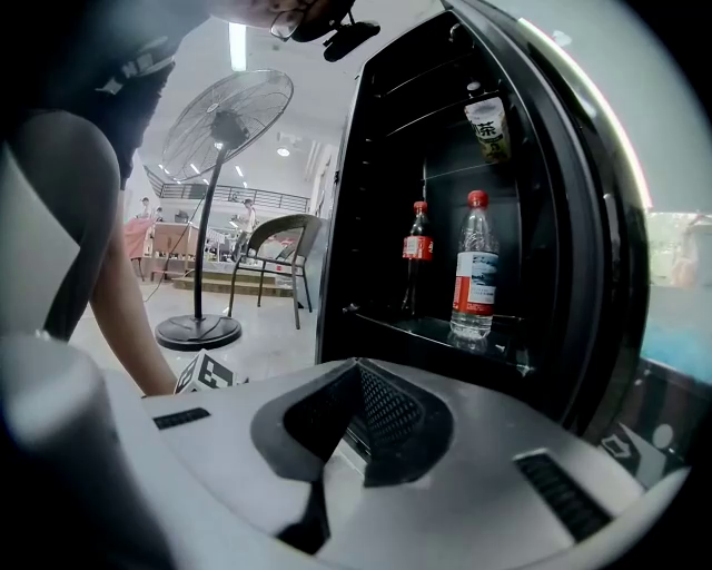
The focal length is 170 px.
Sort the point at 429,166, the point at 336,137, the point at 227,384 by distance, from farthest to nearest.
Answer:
the point at 336,137 > the point at 429,166 > the point at 227,384

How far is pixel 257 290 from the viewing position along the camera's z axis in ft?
5.574

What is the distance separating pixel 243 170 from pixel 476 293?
603.2cm

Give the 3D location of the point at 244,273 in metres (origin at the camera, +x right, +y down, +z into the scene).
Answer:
(-1.452, -0.103, 1.861)

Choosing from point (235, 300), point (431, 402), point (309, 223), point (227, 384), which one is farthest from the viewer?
point (235, 300)

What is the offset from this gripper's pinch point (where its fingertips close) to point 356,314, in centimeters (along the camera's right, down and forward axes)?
(0.0, 1.1, 21.6)

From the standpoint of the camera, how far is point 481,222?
0.219 meters

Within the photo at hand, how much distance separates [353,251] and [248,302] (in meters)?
1.434

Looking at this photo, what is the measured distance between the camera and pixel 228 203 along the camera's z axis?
12.902ft

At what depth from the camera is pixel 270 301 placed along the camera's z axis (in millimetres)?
1559

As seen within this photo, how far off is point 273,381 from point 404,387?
66 millimetres

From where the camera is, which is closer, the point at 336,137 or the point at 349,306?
the point at 349,306

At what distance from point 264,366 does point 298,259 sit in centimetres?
76.6

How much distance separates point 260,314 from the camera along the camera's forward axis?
3.551ft

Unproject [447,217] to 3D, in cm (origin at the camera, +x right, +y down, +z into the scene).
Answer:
(25.9, -18.9, 44.8)

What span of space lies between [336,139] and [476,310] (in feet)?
11.012

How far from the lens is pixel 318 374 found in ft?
0.283

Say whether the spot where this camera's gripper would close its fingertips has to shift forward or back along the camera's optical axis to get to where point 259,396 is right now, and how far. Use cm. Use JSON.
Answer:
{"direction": "back", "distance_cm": 4.8}

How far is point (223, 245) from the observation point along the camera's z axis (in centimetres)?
374.4

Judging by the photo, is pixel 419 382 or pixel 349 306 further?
pixel 349 306

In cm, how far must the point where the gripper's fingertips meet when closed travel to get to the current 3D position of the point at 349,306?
25.7

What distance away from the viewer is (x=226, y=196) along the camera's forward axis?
3878 millimetres

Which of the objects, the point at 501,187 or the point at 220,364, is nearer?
the point at 220,364

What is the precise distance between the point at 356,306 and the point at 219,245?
514.1cm

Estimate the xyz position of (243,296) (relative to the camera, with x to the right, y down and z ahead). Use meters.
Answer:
(-1.206, 0.156, 1.524)

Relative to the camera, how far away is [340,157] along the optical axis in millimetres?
324

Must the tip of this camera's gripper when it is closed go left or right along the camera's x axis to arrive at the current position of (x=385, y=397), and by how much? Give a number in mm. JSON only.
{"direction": "right", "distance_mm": 21}
